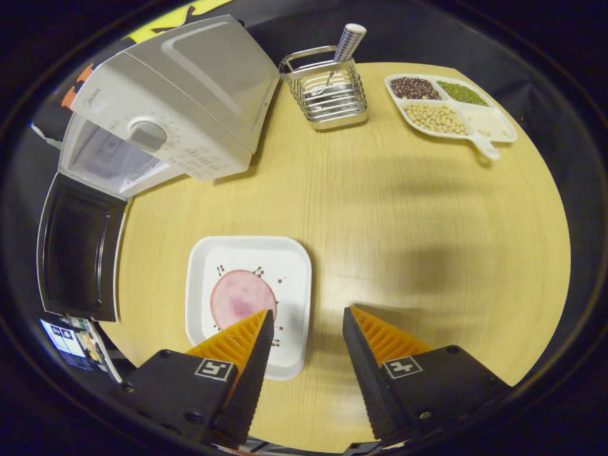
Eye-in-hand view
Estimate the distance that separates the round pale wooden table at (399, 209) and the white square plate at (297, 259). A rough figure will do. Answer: 11 cm
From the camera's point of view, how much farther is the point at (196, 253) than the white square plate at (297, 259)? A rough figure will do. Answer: 3 cm
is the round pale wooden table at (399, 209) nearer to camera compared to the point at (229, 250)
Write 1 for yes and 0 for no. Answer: 1
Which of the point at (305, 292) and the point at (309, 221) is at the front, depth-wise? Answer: the point at (305, 292)
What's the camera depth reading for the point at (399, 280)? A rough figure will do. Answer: 15 cm
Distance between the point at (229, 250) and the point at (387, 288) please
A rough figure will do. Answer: 17 cm
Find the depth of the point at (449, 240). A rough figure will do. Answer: 14 cm
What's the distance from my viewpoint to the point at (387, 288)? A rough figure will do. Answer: 15 cm
